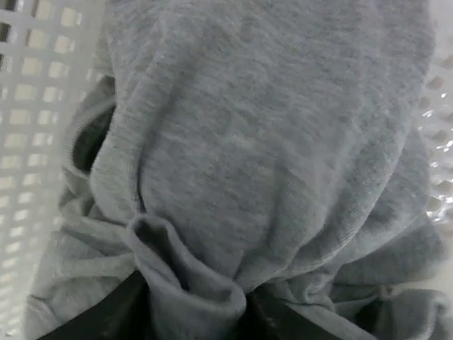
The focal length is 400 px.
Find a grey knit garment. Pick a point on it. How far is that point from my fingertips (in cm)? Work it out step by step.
Where the fingertips would meet: pixel (190, 279), depth: about 14.9 cm
Grey knit garment: pixel (261, 161), depth: about 11.5 cm
Ahead = object depth - fingertip depth = 11.5 - 14.9 = -3.4 cm
Right of the fingertips: about 2.0 cm
Down from the fingertips: about -3.9 cm
Total distance = sqrt(ahead^2 + right^2 + down^2) = sqrt((-3.4)^2 + 2.0^2 + (-3.9)^2) = 5.5 cm
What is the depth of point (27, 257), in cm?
22.3
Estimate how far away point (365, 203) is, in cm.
12.0
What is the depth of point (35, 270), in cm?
23.6
